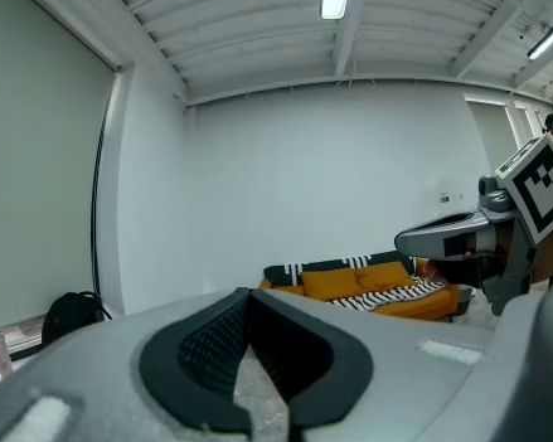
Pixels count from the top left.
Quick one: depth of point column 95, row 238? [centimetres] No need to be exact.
100 cm.

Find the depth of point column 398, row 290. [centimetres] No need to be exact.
The camera is 151 cm from point column 398, row 290.

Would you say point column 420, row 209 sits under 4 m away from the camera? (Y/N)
Y

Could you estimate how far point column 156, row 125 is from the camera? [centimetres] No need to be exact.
About 143 cm.

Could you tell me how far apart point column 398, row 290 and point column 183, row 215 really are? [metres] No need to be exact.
My estimate is 2.18 m.

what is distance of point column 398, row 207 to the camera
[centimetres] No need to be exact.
About 198 cm from the camera.

